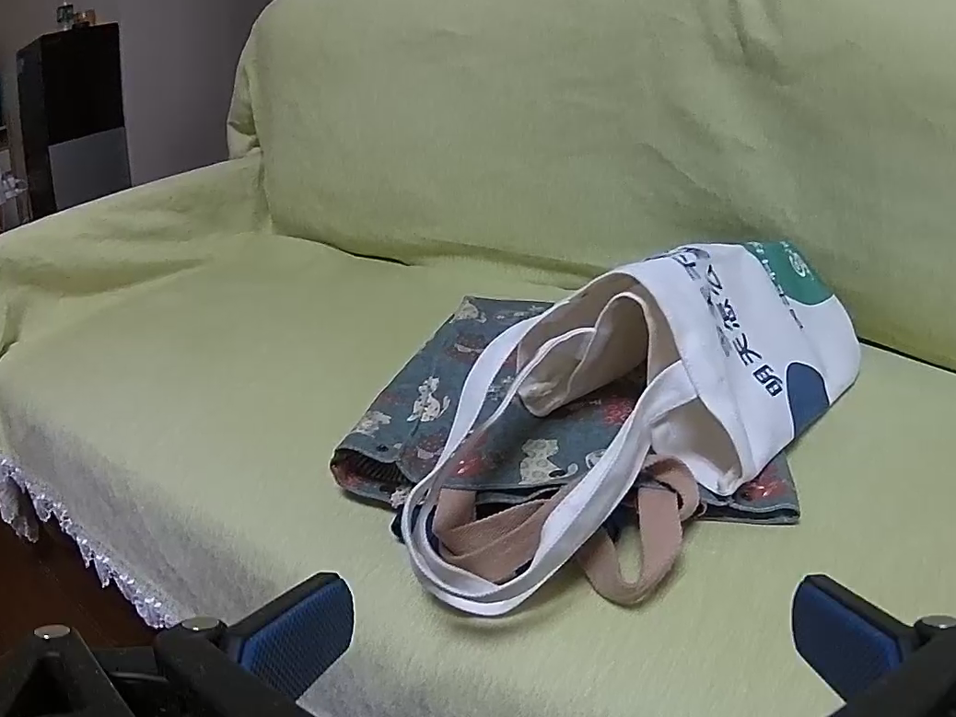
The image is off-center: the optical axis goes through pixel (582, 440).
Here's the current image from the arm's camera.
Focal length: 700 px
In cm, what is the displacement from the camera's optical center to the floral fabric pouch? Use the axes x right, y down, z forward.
(-3.8, 2.0, 48.3)
